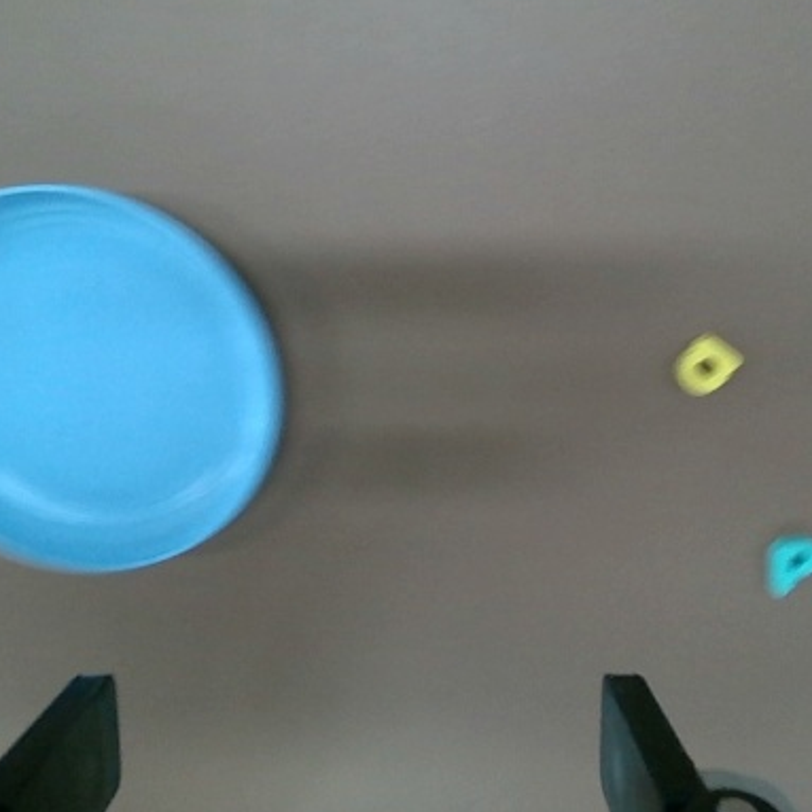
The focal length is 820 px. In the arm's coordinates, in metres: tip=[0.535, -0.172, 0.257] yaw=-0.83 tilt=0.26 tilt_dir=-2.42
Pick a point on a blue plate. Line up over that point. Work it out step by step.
Blue plate: pixel (71, 389)
Where the gripper would land: (394, 326)
Offset right in the image: about -0.167 m
Offset up in the image: about -0.028 m
Image right, in the arm's axes = (cos(yaw), sin(yaw)) = (cos(-0.83), sin(-0.83)) = (0.675, -0.738)
Image up, in the arm's axes = (-sin(yaw), cos(yaw)) = (0.738, 0.675)
Move = offset right * image right + offset up * image up = -0.167 * (0.675, -0.738) + (-0.028) * (0.738, 0.675) = (-0.133, 0.104) m
New position = tip + move = (0.535, -0.172) + (-0.133, 0.104) = (0.402, -0.068) m
Distance to move = sqrt((-0.133)^2 + 0.104^2) = 0.169 m
Lined up already (within 0.02 m)? 0.169 >= 0.02, so no
